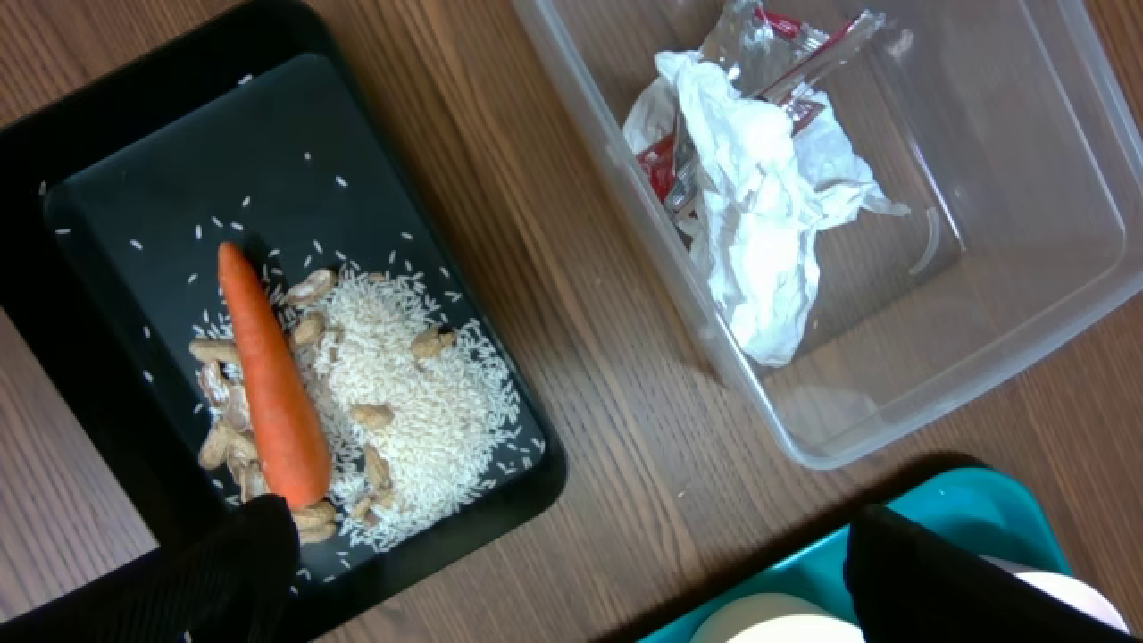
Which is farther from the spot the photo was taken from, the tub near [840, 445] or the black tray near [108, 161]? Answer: the black tray
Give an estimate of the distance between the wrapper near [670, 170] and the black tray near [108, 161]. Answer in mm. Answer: about 282 mm
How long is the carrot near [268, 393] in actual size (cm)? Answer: about 13.3 cm
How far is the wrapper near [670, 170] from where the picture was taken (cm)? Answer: about 27.9 cm
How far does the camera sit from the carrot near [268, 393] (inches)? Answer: about 11.0 in
